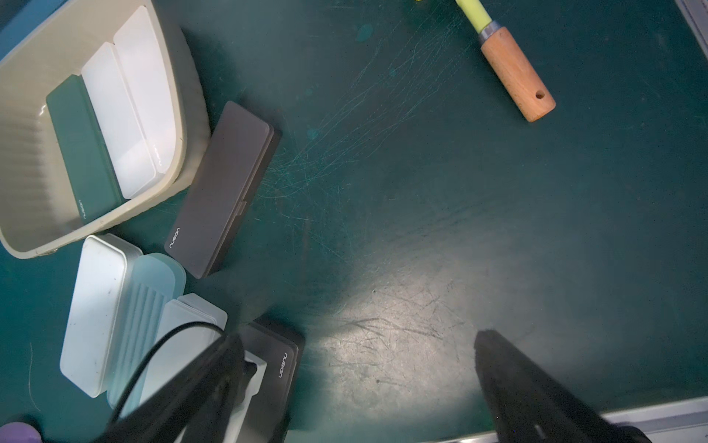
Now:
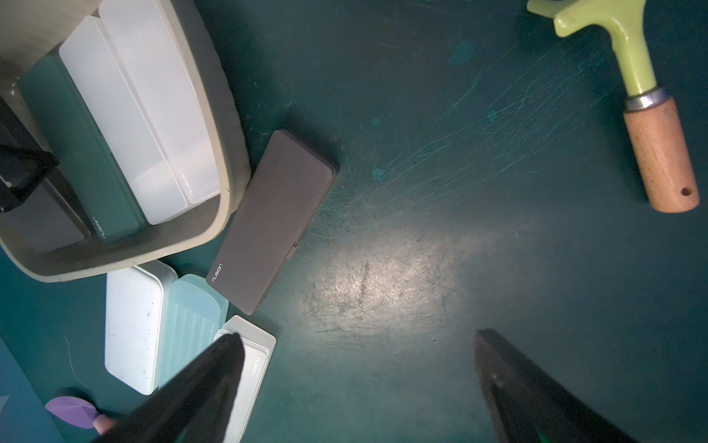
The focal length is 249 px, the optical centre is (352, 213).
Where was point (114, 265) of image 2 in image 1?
[87, 227]
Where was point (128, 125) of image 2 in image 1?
[119, 117]
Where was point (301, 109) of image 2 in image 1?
[252, 92]
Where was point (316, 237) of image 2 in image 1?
[264, 198]
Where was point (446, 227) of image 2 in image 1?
[370, 170]
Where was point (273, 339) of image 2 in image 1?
[225, 314]
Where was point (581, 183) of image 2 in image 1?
[472, 113]
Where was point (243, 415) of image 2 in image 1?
hidden
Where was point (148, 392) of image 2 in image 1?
[97, 393]
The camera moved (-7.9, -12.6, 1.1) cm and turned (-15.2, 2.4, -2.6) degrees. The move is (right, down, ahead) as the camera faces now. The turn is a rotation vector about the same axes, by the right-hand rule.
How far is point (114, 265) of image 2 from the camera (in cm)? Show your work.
Same point in image 1: (87, 227)
Lens distortion: small
With the camera's turn undone = (87, 227) rotated by (15.2, -2.4, 2.6) degrees = (57, 146)
Disparity in y = 146 - 265 = -119 px
Pixels from centre = 146 - 213 = -67 px
Depth = (focal length * move down - pixels from centre * move ahead) / disparity = (249 * (-12.6) - (-67) * 1.1) / (-119) = (-3137.4 - (-73.7)) / (-119) = -3063.7 / (-119) = 25.7 cm
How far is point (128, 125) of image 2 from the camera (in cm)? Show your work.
Same point in image 1: (119, 117)
Lens distortion: small, but non-square pixels can throw off triangulation
Estimated depth ~ 25.9 cm
